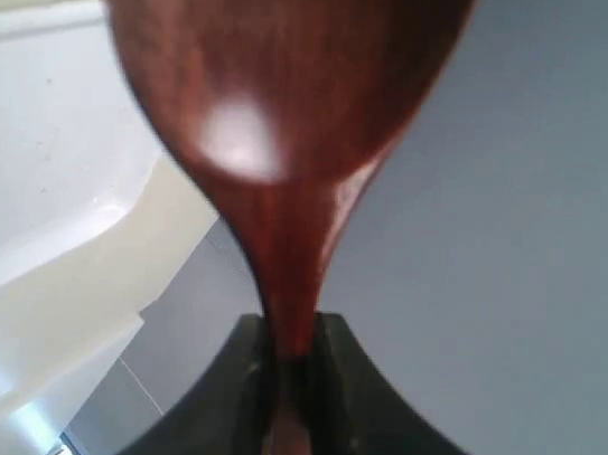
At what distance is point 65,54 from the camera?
20.5cm

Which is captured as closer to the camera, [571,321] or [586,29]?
[586,29]

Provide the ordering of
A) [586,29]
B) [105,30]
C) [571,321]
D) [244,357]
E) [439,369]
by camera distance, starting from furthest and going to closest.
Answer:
[439,369] > [571,321] > [586,29] > [105,30] > [244,357]

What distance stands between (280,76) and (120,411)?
1.04 meters

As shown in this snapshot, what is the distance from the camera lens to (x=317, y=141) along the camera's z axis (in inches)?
3.84

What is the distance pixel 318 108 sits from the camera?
0.314ft

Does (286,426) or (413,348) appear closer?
(286,426)

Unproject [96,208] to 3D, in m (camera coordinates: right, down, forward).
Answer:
(-0.129, -0.012, 0.343)

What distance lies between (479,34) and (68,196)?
45.4 cm

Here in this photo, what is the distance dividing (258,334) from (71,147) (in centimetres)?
19.8

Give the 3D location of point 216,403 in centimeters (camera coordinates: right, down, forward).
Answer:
(-1.3, 2.6, 8.2)

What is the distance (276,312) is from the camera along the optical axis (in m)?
0.10

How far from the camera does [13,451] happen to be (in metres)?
0.80

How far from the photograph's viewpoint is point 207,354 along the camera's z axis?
3.046 ft

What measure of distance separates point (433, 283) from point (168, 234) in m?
0.36

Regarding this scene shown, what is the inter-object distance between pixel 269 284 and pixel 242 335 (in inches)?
0.44

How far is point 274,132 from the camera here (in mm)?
96

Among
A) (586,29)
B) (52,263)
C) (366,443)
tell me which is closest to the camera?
(366,443)

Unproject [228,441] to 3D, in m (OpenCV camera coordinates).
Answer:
(-0.010, 0.027, 0.072)

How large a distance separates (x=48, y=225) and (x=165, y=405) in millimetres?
766

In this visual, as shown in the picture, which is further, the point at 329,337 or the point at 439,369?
the point at 439,369

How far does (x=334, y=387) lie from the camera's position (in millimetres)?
88

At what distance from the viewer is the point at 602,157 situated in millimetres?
573
